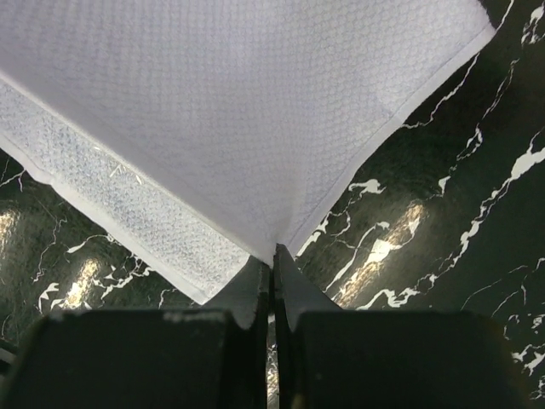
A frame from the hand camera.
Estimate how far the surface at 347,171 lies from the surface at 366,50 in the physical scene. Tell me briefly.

Roughly 67 mm in a straight line.

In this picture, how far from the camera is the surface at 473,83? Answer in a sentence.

Its depth is about 199 mm.

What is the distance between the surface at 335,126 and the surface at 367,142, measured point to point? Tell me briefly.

Estimated: 21 mm.

